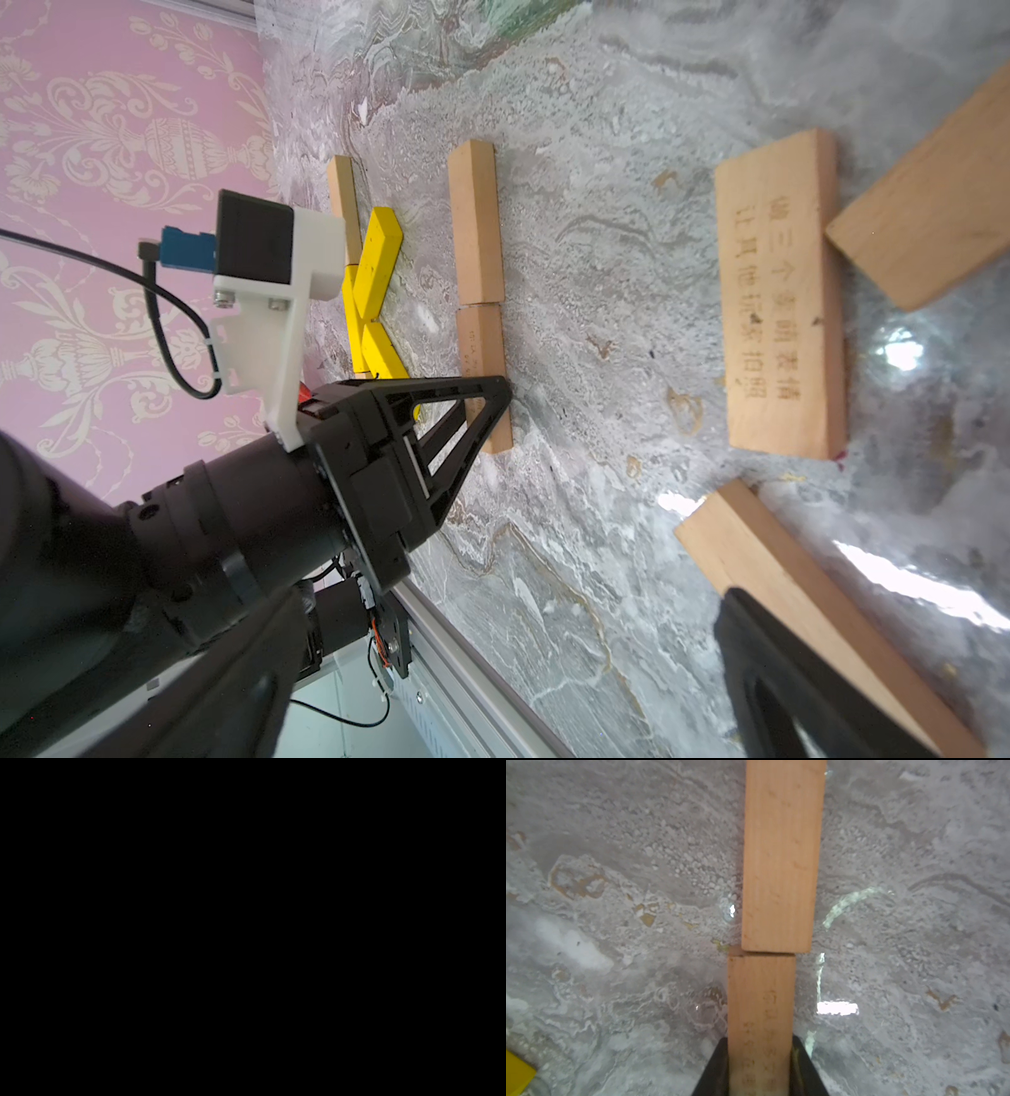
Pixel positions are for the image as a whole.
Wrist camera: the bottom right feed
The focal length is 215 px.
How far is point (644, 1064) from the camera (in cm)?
9.9
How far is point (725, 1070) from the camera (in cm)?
7.9
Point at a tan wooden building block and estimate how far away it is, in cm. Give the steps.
Position in the image: (760, 995)
Edges: (727, 1033), (792, 1033)
Apparent span = 792 - 727 = 65 px
Physical span: about 2.4 cm
Depth = focal length * physical span / apparent span = 215 * 2.4 / 65 = 7.9 cm
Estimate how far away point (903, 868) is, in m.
0.08
